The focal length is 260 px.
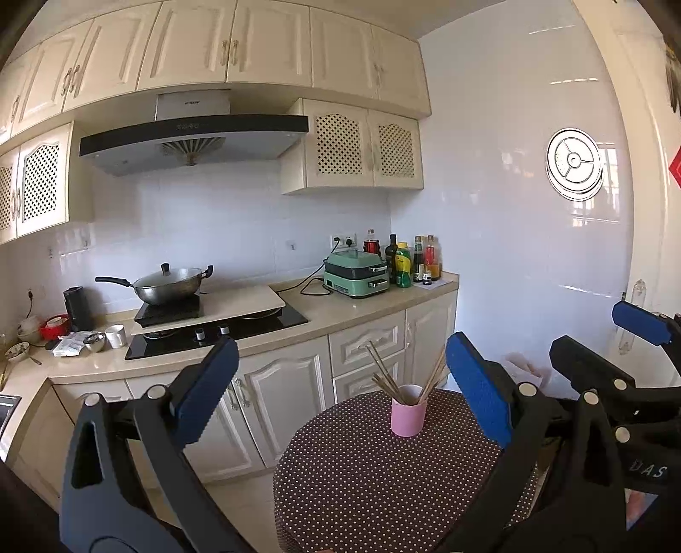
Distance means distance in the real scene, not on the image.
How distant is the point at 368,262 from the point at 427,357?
25.41 inches

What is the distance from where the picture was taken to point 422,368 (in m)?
1.328

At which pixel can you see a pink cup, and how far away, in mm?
(408,411), 485 mm

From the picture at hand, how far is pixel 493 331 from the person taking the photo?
3.869ft

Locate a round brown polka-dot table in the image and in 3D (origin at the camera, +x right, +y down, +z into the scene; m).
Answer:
[366, 476], at (0.049, 0.429, 0.399)

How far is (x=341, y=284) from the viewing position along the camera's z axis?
4.186 ft

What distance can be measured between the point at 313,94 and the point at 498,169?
92.6cm

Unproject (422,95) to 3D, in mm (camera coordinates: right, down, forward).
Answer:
(462, -971, 1237)

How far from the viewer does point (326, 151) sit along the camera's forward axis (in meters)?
1.139

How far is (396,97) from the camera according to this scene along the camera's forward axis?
1152mm

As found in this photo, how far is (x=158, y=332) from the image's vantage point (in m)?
0.840

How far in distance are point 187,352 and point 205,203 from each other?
75.7 cm

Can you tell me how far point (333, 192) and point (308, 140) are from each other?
475 mm

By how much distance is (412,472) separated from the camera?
39.2 centimetres

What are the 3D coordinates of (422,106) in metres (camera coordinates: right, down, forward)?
(0.454, -0.891, 1.249)

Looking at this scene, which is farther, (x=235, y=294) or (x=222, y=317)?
(x=235, y=294)

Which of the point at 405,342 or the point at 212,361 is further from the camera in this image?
the point at 405,342

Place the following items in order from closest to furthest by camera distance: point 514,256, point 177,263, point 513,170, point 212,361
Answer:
point 212,361 < point 513,170 < point 514,256 < point 177,263

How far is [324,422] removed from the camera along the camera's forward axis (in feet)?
1.892
